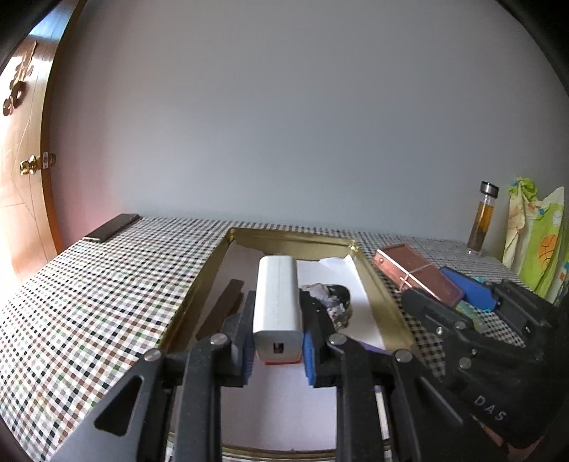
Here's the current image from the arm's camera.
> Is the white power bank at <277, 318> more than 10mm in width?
yes
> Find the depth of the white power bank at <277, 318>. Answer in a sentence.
Seen from the camera, the white power bank at <277, 318> lies at a depth of 3.5in.
